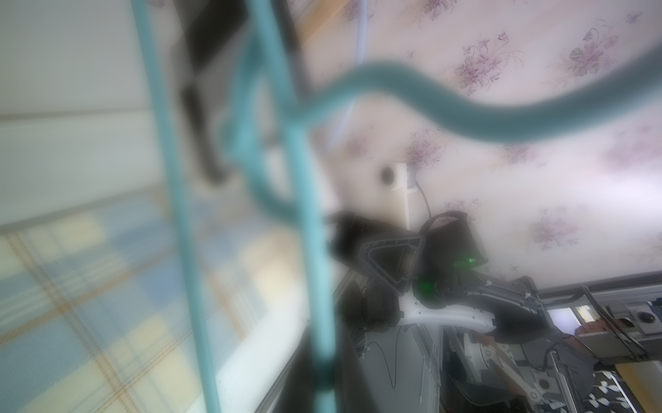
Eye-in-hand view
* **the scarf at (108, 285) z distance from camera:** 0.263 metres.
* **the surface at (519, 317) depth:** 0.426 metres.
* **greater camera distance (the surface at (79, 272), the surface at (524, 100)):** The surface at (524, 100).
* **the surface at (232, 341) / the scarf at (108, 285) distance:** 0.174 metres.
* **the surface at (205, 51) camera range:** 0.336 metres.
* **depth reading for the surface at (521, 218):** 0.656 metres.
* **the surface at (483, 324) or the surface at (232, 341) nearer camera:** The surface at (232, 341).
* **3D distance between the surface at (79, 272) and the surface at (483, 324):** 0.619 metres.
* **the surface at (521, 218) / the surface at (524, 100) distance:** 0.296 metres.
